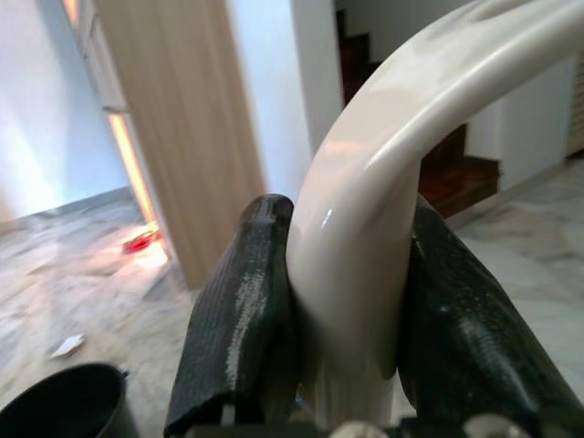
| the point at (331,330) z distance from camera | 6.4 centimetres |
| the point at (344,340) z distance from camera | 6.4 centimetres |
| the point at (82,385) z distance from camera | 85.8 centimetres |
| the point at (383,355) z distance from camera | 6.6 centimetres |
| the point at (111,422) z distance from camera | 73.7 centimetres |
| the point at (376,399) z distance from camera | 7.2 centimetres |
